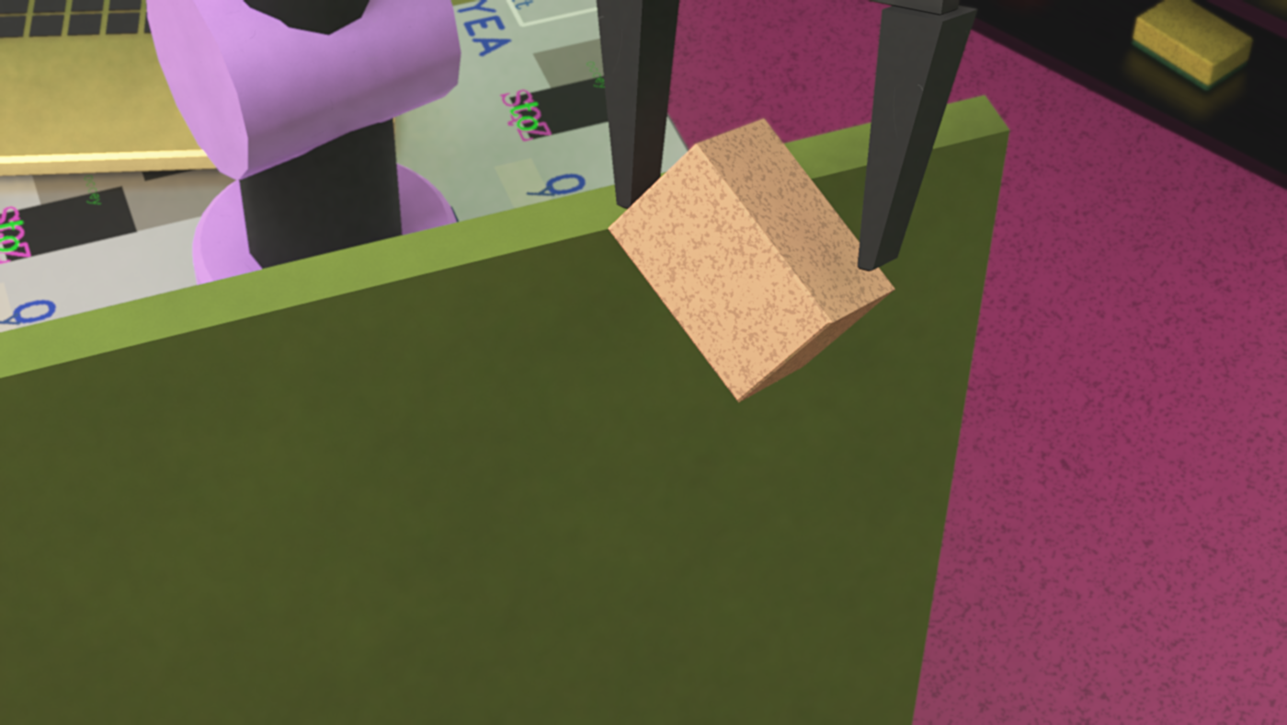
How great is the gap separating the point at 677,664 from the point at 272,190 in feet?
0.864

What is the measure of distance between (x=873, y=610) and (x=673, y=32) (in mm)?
373

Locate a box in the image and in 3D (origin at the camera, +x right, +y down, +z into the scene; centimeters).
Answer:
(749,258), at (3.1, -3.1, 71.5)

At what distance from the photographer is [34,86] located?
47.22 inches

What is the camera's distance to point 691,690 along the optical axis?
1.036 meters

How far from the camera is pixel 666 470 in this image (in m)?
0.924

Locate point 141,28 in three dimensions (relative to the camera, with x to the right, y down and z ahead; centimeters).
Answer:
(-25.3, -16.8, 123.1)

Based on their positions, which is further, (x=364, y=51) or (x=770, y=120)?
(x=770, y=120)

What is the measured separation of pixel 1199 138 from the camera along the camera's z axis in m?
2.357

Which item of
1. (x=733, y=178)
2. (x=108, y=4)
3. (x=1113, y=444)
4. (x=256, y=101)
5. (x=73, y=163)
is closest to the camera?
(x=733, y=178)

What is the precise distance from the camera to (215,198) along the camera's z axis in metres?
1.117

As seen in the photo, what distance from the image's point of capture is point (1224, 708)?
6.258ft

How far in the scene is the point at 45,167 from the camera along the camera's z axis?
1168mm

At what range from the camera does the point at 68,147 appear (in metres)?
1.169

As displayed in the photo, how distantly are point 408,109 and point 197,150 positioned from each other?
0.179m

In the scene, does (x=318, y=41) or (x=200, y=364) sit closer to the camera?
(x=200, y=364)

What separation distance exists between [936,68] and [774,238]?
70mm

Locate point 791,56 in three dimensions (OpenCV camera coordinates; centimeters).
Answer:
(14.8, -30.6, 244.6)
